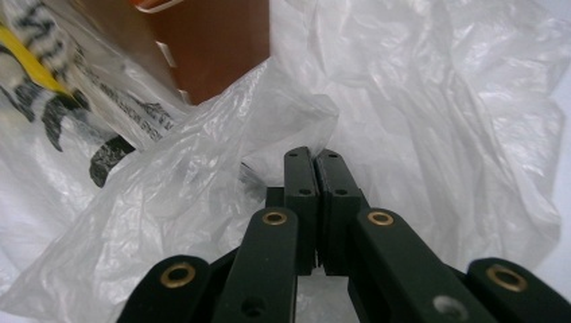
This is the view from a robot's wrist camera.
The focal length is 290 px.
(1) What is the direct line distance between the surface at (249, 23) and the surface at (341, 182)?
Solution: 0.109 metres.
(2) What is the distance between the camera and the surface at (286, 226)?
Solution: 0.068 metres.
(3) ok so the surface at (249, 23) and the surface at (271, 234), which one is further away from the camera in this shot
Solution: The surface at (249, 23).
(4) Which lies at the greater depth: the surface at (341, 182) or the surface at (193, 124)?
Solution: The surface at (193, 124).
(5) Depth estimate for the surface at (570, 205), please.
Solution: 0.135 metres.
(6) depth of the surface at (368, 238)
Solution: 0.063 metres.
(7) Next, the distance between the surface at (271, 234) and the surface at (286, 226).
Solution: 0.004 metres.
